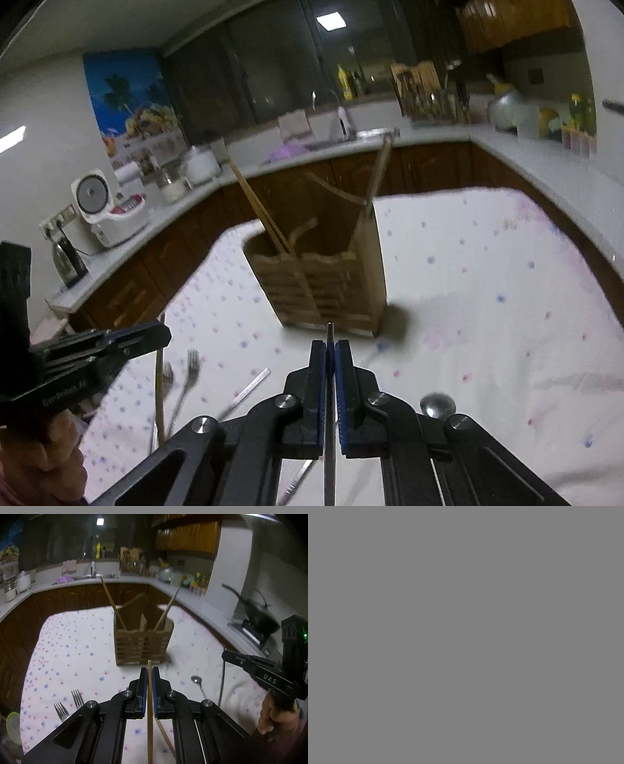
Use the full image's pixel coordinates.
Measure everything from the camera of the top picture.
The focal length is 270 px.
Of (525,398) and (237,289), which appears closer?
(525,398)

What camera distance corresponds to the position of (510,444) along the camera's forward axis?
138 millimetres

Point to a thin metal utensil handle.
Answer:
(330, 450)

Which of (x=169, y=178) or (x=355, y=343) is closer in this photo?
(x=355, y=343)

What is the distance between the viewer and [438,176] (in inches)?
46.39

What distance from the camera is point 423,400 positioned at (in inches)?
8.40

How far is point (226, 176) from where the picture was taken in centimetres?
168.5

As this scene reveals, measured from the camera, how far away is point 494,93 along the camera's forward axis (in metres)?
1.203

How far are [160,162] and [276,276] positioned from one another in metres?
2.119

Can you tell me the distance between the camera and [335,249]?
0.331m

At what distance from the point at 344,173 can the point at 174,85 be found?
1.943m

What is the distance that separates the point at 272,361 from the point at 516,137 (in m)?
1.262

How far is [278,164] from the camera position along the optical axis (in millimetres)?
1389

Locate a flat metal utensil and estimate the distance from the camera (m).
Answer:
[250, 387], 0.289 m

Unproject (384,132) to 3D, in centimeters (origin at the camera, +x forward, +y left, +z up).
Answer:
(147.3, -42.6, 74.6)

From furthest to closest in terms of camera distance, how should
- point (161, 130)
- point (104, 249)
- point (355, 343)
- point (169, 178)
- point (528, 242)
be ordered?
point (161, 130) > point (169, 178) > point (104, 249) > point (528, 242) > point (355, 343)

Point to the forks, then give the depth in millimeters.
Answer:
(186, 384), 315 millimeters

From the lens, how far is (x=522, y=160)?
0.573 metres

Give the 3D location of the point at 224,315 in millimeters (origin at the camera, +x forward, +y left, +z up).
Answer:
(432, 151, -105)

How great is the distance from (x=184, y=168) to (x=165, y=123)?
700 mm
